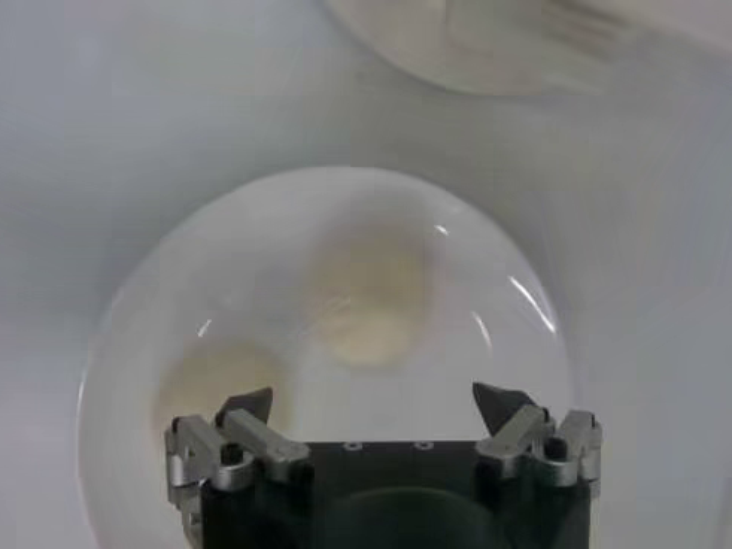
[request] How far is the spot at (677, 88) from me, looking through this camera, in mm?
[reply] Around 392 mm.
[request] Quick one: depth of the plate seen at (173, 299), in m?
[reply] Around 0.287 m.
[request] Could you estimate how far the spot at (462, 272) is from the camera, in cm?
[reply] Around 33.3 cm.
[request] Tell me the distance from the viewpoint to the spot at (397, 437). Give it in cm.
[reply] Around 33.4 cm.
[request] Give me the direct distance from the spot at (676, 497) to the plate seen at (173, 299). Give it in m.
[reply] Around 0.420 m.
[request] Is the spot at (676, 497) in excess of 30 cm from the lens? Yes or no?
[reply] Yes.
